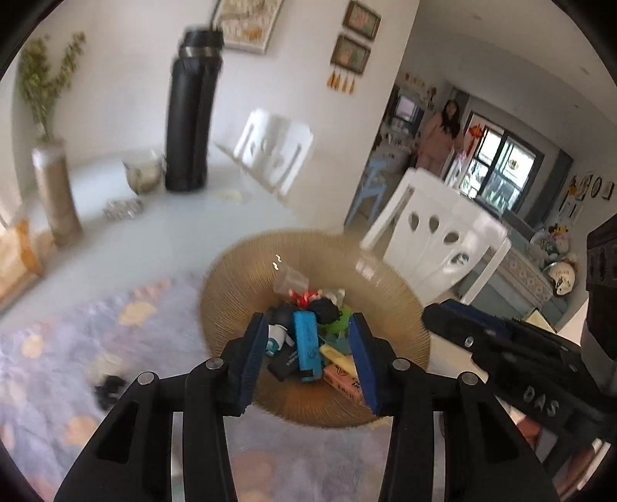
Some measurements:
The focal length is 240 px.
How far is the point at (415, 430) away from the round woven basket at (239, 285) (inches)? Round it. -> Around 9 inches.
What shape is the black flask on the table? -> It is a tall, narrow cylinder.
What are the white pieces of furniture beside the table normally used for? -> They are chairs, which are used for sitting on.
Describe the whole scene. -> A black gripper is held over a table with a patterned cloth, where a brown container holds a mix of small colourful items. A black flask and a vase with a green plant stand further back on the table, with white chairs beside it. Behind them is a home interior with framed pictures on the walls, a person standing in the background and a large window.
